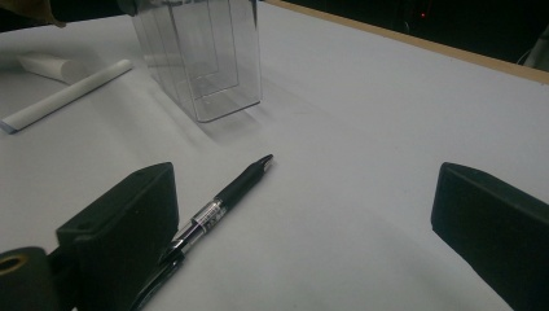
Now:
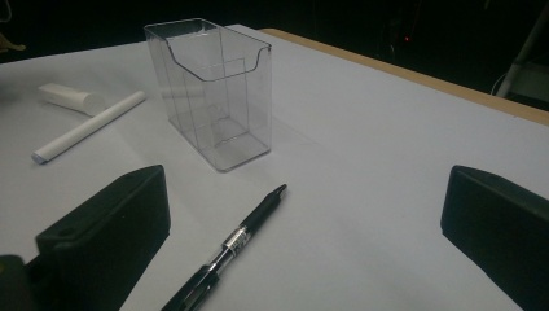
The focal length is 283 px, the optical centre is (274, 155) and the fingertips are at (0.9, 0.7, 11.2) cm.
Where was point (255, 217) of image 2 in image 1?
[233, 189]
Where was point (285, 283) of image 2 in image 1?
[260, 263]
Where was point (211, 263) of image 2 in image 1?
[178, 239]
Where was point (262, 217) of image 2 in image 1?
[241, 189]
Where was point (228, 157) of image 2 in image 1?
[211, 109]
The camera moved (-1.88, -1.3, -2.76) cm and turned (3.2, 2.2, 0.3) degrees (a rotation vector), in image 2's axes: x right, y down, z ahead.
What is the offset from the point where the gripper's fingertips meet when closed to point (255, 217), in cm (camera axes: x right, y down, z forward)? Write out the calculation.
Match in image 1: (233, 189)
Lens distortion: small
Without the rotation = (233, 189) rotated by (-3.2, -2.2, -0.3) degrees = (222, 206)
Shift in x = 222 - 255 = -33 px
Pixels from centre = 222 - 274 = -52 px
Depth = (focal length · move right - pixels from centre · move ahead) / shift = (283 · (-1.88) - (-52) · (-2.76)) / (-33) = (-532.04 - 143.52) / (-33) = -675.56 / (-33) = 20.5 cm
Right of the camera = (x - centre x) · depth / focal length = (255 - 274) · 20.5 / 283 = -1.4 cm
Down from the camera = (y - centre y) · depth / focal length = (217 - 155) · 20.5 / 283 = 4.5 cm
Offset = (right, down, depth) - fingertips = (-1.4, 4.5, 20.5) - (0.9, 0.7, 11.2) = (-2.3, 3.8, 9.3) cm
Would the fingertips close on that exact spot? no
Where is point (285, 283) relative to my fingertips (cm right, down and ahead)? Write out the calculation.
Match in image 1: (260, 263)
Lens distortion: small
Without the rotation = (260, 263) rotated by (-3.2, -2.2, -0.3) degrees = (249, 282)
Shift in x = 249 - 285 = -36 px
Pixels from centre = 249 - 274 = -25 px
Depth = (focal length · move right - pixels from centre · move ahead) / shift = (283 · (-1.88) - (-25) · (-2.76)) / (-36) = (-532.04 - 69) / (-36) = -601.04 / (-36) = 16.7 cm
Right of the camera = (x - centre x) · depth / focal length = (285 - 274) · 16.7 / 283 = 0.6 cm
Down from the camera = (y - centre y) · depth / focal length = (283 - 155) · 16.7 / 283 = 7.6 cm
Offset = (right, down, depth) - fingertips = (0.6, 7.6, 16.7) - (0.9, 0.7, 11.2) = (-0.3, 6.9, 5.5) cm
Would the fingertips close on that exact spot? no
